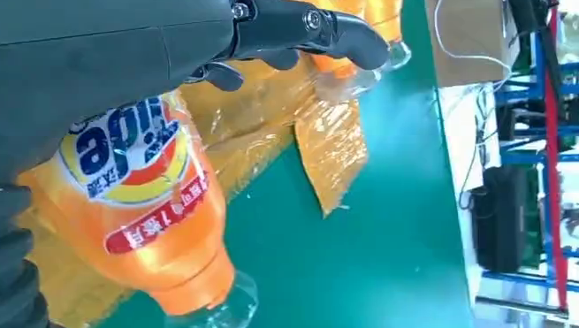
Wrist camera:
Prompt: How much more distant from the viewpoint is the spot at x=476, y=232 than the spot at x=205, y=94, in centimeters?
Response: ~67.1 centimeters.

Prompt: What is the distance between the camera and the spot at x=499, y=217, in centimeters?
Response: ~93.4 centimeters.

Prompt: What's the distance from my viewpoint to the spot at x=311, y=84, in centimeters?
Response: ~38.3 centimeters.

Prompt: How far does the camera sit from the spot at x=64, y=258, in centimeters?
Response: ~21.7 centimeters.

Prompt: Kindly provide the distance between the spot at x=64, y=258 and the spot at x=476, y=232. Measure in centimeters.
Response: ~96.8 centimeters.

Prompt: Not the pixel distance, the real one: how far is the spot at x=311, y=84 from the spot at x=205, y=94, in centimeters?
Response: ~13.0 centimeters.

